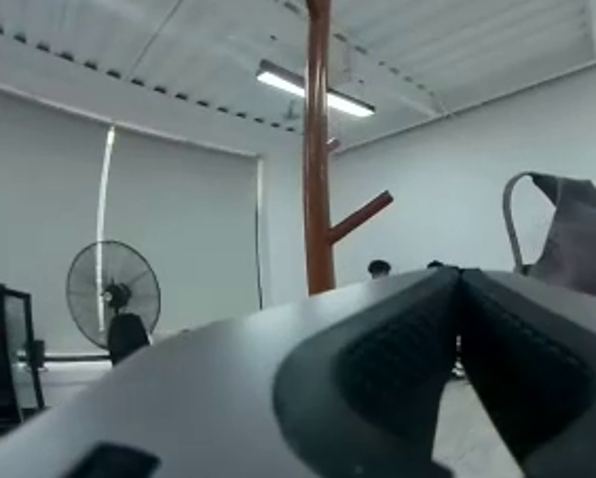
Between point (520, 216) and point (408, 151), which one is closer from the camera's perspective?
point (520, 216)

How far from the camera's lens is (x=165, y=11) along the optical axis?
2.03 metres

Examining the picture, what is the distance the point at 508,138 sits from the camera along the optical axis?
2.65 metres

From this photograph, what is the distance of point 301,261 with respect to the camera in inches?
172.14

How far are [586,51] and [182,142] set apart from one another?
4450mm

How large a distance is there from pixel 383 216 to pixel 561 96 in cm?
253.1

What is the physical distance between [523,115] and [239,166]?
11.218 feet

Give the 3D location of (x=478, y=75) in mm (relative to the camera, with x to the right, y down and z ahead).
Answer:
(1734, -1602, 2559)

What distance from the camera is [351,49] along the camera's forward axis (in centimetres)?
228.9

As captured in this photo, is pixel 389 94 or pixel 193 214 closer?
pixel 389 94

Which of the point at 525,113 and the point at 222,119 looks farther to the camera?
the point at 222,119

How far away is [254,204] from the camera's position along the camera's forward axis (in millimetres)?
4325

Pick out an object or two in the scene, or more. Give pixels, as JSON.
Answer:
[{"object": "standing fan", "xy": [115, 292]}]

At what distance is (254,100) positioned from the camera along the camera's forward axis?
3418mm

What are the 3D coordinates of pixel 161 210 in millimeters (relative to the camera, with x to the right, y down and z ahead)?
(-1442, -234, 3683)

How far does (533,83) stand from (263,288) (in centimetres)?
386.2

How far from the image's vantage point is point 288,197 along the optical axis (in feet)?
14.23

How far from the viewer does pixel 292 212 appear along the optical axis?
4357 mm
